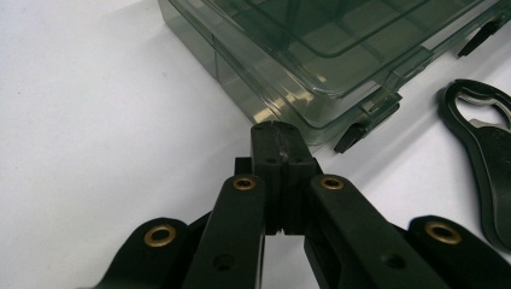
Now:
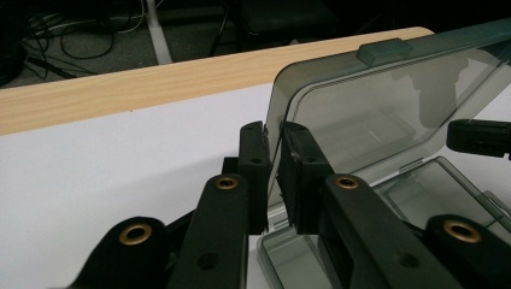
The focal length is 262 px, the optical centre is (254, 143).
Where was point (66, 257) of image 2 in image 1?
out of view
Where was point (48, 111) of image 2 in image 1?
out of view
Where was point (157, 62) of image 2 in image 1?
out of view
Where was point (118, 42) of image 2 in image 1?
out of view
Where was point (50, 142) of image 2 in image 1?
out of view
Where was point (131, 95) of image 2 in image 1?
out of view
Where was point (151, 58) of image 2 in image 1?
out of view
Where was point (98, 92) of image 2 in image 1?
out of view
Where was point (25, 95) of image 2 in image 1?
out of view
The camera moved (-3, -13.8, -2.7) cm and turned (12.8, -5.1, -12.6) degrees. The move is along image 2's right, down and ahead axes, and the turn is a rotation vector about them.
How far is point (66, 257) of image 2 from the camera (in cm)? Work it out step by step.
Match in image 1: out of view, so can't triangulate
Depth by eye ≈ 19.5 cm
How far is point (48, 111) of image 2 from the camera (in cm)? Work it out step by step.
Match in image 1: out of view, so can't triangulate
Depth by eye ≈ 30.1 cm
